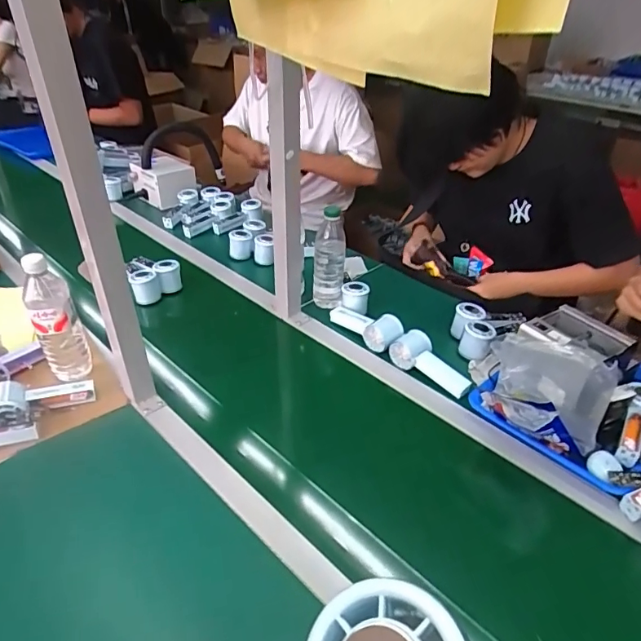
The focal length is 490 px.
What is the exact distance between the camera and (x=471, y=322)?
0.916m

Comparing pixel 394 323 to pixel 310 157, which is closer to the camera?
pixel 394 323

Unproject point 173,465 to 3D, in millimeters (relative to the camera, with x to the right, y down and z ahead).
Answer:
(-241, 237, 799)

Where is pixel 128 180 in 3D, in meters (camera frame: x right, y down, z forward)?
(-0.565, -0.411, 1.432)

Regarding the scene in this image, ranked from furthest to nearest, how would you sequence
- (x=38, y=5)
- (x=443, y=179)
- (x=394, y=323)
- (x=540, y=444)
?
(x=443, y=179) > (x=394, y=323) > (x=540, y=444) > (x=38, y=5)

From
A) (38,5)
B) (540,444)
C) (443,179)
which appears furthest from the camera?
(443,179)

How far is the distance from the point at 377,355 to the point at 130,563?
539 mm

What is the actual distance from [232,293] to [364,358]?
331 millimetres

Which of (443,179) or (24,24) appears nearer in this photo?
(24,24)

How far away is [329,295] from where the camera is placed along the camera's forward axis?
102.2 cm

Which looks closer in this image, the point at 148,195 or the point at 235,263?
the point at 235,263

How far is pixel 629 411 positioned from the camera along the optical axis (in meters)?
0.746

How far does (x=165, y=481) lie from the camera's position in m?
0.797

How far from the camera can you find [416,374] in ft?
2.825

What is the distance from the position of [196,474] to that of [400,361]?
0.396 m

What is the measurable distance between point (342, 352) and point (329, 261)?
7.51 inches

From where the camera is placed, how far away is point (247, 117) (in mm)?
1840

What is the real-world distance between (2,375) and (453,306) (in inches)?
32.20

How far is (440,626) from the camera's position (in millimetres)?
165

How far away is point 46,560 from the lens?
778 mm

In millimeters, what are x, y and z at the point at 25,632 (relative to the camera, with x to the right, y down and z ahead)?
(-449, 475, 741)

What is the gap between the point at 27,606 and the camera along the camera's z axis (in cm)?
75.6

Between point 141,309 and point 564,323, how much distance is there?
0.815 meters
